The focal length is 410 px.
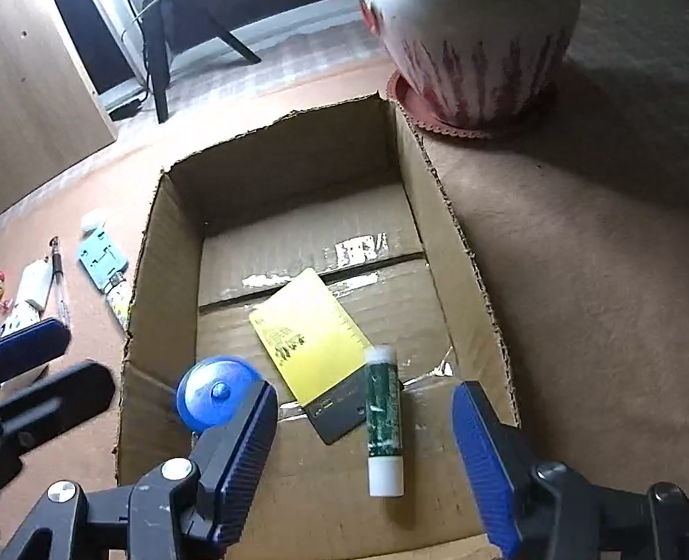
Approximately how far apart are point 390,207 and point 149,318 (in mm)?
168

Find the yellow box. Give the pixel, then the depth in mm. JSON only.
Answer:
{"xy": [314, 347], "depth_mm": 224}

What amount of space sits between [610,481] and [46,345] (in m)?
0.279

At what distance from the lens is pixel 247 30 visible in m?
0.517

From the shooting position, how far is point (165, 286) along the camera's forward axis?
0.239 metres

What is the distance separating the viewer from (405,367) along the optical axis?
0.212 m

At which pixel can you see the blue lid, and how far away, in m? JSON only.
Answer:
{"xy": [215, 394], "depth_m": 0.202}

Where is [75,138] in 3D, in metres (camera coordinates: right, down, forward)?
(-0.371, -0.193, 0.449)

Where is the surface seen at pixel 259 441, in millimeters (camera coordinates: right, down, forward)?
(-22, 42, 99)

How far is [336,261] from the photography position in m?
0.258

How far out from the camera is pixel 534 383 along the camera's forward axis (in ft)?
0.631

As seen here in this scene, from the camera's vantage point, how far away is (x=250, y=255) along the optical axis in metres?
0.279

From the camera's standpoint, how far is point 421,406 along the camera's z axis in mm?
196

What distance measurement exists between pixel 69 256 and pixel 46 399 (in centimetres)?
32.7

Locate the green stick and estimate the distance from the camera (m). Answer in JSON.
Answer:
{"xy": [382, 414], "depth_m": 0.173}

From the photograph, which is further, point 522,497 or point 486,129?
point 486,129

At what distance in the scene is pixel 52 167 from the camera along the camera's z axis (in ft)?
1.537

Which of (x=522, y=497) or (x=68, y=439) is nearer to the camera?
(x=522, y=497)

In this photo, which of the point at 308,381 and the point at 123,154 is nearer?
the point at 308,381

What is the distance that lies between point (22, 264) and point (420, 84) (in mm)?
472
